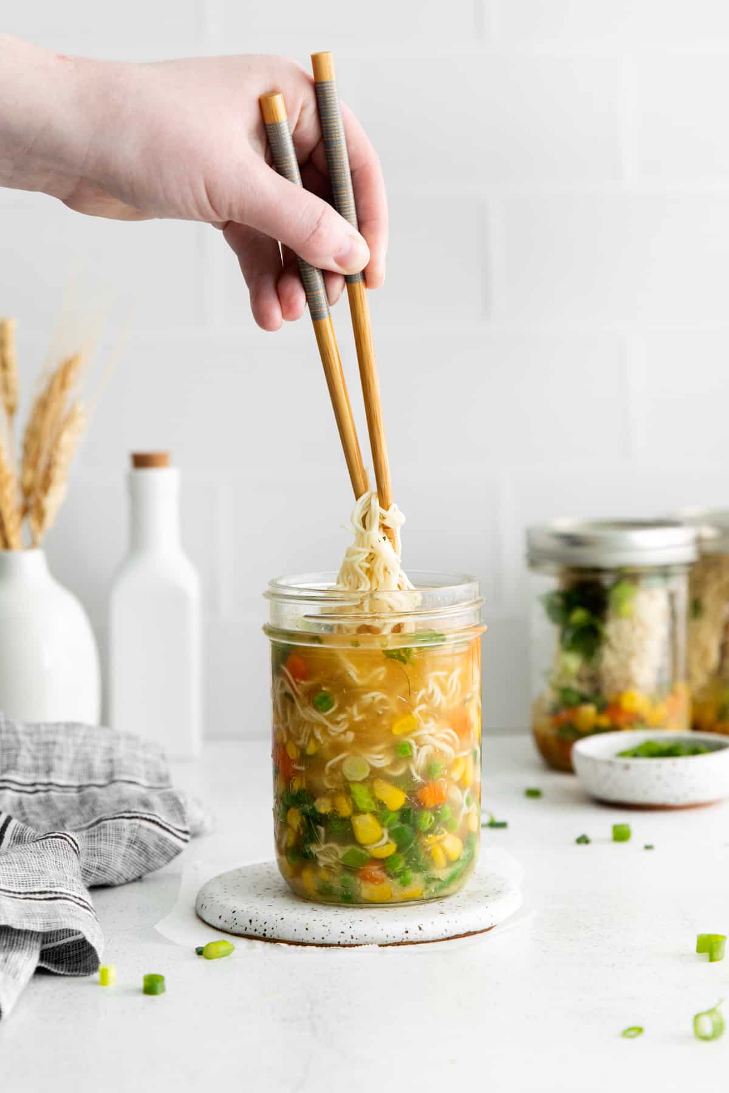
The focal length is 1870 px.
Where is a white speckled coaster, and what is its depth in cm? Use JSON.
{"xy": [349, 925], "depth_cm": 70.7}
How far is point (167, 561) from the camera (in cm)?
106.8
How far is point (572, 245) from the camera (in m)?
1.12
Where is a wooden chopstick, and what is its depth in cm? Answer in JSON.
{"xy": [354, 281], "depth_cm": 73.0}
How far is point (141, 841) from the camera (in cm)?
79.4
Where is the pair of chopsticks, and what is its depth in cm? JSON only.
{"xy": [352, 282], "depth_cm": 73.0}
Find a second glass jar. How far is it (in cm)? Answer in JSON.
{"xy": [607, 629], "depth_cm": 99.0}
